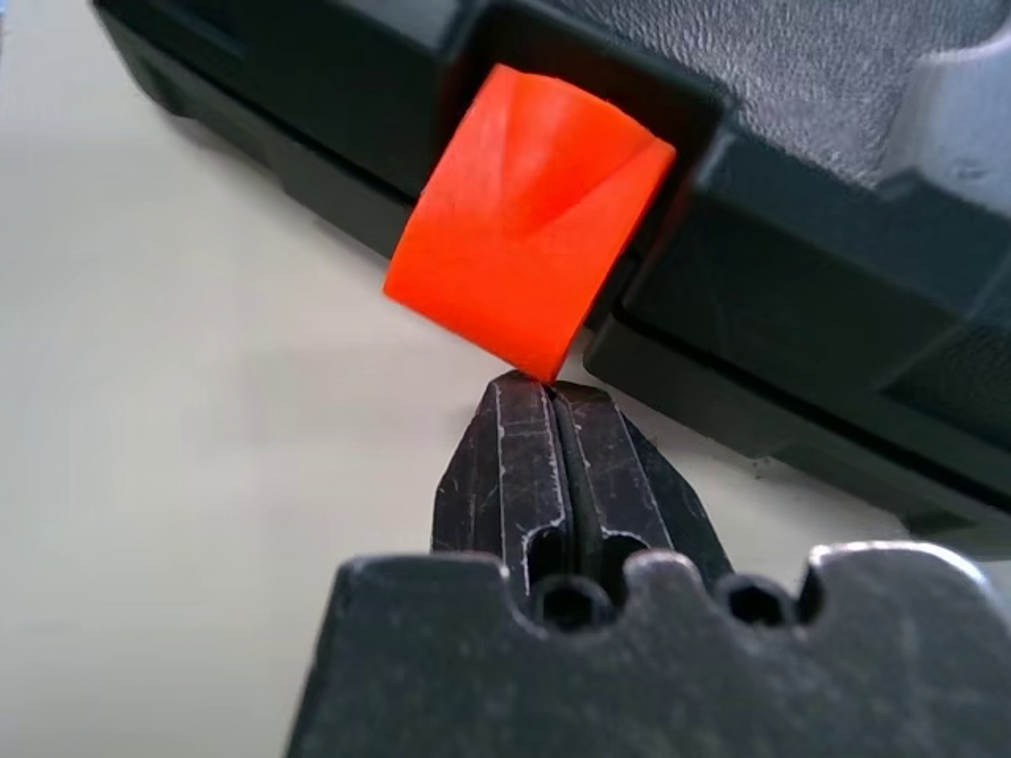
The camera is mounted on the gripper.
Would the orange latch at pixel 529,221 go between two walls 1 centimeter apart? no
